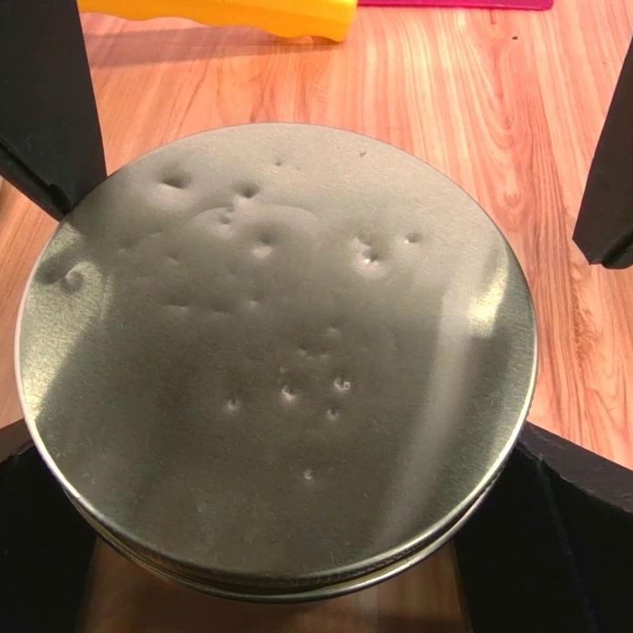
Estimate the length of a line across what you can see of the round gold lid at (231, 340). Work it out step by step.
Physical span ≈ 7.7 cm
Endpoints: (42, 255), (505, 464)
Apparent span = √((505 - 42)² + (464 - 255)²) = 508 px
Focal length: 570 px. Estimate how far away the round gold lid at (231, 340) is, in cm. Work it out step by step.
Distance from the camera = focal length × physical span / apparent span = 570 × 7.7 / 508 = 8.6 cm
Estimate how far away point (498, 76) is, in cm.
22.6
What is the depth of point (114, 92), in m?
0.22
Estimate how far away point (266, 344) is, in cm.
8.4
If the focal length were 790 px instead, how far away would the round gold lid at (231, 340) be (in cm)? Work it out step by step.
Distance from the camera = focal length × physical span / apparent span = 790 × 7.7 / 508 = 12.0 cm
